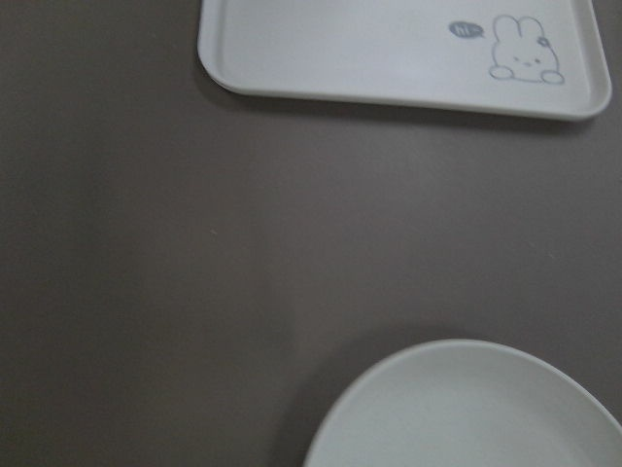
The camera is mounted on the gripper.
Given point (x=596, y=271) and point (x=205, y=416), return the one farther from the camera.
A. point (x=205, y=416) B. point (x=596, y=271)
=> B
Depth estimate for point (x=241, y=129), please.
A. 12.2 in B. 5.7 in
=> A
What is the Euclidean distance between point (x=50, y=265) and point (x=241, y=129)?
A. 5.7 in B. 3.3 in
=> A
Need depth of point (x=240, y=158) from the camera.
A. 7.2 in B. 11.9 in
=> B
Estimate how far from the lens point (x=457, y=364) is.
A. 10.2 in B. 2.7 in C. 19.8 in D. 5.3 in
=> A
